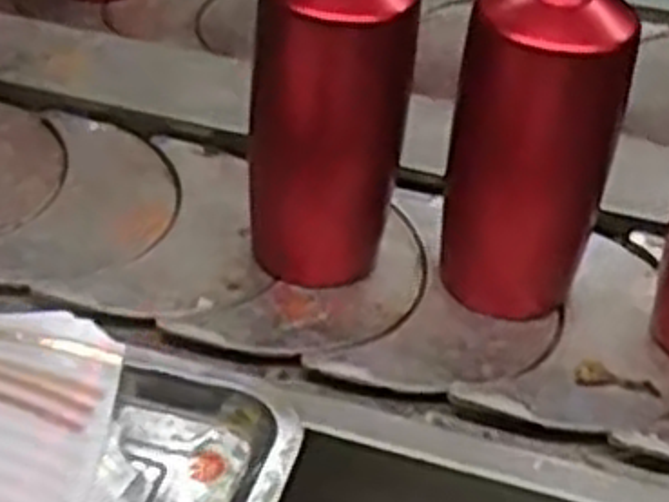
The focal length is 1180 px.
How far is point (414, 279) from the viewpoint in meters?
0.674

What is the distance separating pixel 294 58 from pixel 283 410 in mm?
172

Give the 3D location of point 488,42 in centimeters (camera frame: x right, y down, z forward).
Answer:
(7.5, -10.2, 57.3)

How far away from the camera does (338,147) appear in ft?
2.002

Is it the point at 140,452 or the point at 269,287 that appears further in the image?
the point at 269,287

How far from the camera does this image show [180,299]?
0.632m

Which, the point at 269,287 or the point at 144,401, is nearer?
the point at 144,401

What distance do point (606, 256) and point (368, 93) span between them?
0.624ft

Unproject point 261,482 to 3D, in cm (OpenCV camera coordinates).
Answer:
(-3.0, 9.4, 48.3)

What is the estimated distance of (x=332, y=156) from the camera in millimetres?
613

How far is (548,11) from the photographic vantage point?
56.5 cm

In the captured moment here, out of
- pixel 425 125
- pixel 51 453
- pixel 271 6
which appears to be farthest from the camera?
pixel 425 125

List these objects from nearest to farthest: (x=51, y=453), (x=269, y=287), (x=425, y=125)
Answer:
1. (x=51, y=453)
2. (x=269, y=287)
3. (x=425, y=125)

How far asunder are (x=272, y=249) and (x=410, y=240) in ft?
0.314

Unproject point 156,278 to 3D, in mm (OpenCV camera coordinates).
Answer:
(-98, 15, 644)

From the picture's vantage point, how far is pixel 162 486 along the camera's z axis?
0.499 meters

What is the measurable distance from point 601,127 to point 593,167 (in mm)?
25

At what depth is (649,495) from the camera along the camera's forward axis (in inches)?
22.24

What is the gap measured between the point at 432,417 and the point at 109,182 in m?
0.257

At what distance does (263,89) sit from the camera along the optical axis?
59.9 cm

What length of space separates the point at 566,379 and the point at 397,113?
0.161 meters

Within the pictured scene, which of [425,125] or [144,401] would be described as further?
[425,125]

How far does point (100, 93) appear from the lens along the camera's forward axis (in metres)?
0.791
